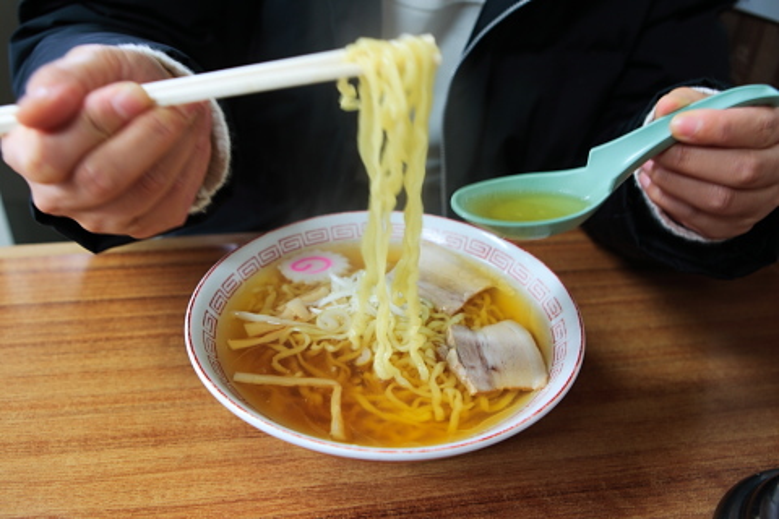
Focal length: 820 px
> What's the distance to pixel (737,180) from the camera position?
44.2 cm
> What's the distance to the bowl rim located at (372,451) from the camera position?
36.2 cm
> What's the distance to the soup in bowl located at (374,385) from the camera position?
46.0 cm
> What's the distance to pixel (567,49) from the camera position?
59.9 cm
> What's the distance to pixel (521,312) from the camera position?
50.2 cm
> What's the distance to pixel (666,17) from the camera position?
59.8 cm
